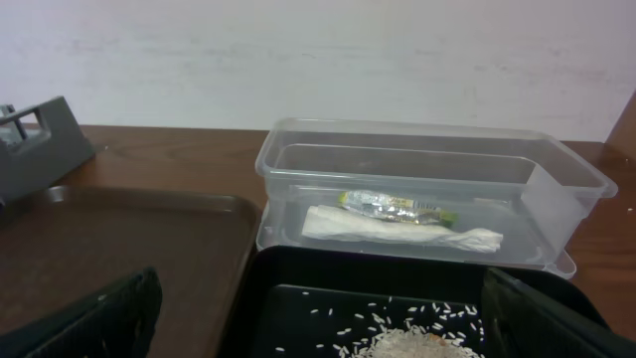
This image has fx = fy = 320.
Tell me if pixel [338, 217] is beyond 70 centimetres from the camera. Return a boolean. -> False
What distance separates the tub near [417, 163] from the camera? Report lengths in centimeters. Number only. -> 40
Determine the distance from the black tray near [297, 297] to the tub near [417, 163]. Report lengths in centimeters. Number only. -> 22
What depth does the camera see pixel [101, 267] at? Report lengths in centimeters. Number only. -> 31
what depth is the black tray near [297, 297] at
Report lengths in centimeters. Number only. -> 29
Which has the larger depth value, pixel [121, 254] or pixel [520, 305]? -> pixel [121, 254]
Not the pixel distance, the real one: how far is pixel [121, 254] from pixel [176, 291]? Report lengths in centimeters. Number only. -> 9
